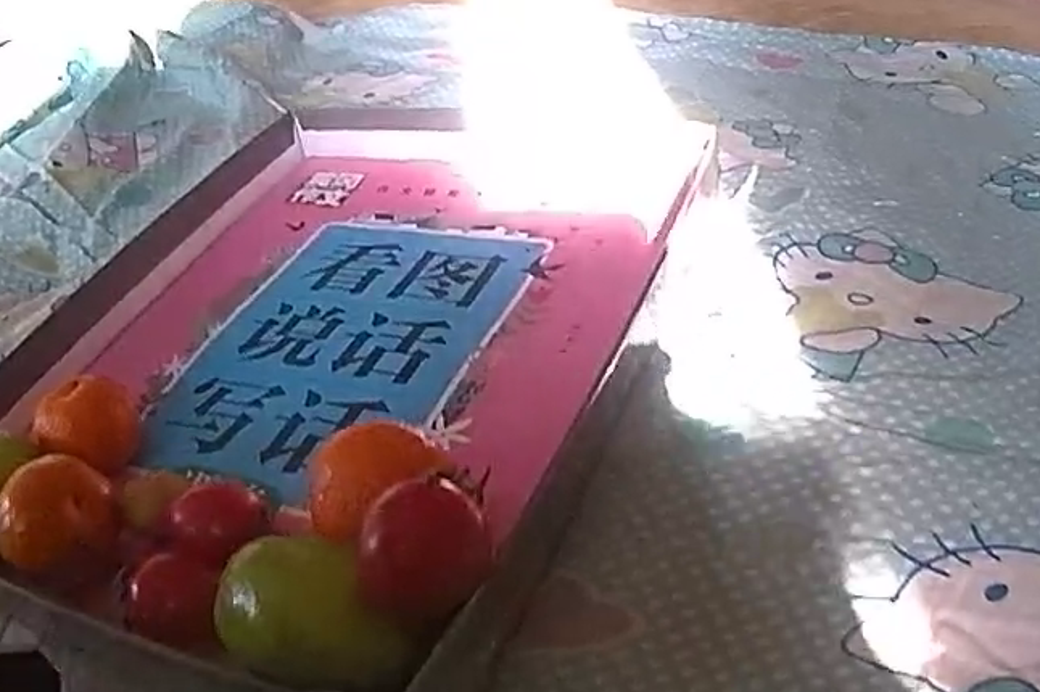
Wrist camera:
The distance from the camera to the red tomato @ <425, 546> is 22 cm.
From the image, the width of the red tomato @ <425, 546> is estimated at 3 cm.
